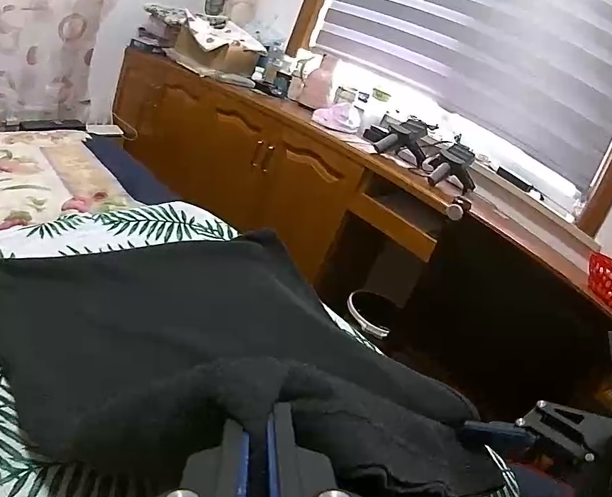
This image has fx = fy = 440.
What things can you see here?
A bed with leaf-print bedding, dark cloth, wooden cabinets, a cluttered countertop, a striped window blind, a bin, a red basket and gripper parts.
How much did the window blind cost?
Can't tell from a photo.
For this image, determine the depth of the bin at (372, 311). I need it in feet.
5.2 feet
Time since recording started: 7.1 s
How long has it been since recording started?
7.1 s
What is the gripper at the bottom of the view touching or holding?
Its jaws appear to be at the edge of the black cloth, perhaps gripping it.
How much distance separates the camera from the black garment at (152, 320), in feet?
0.9 feet
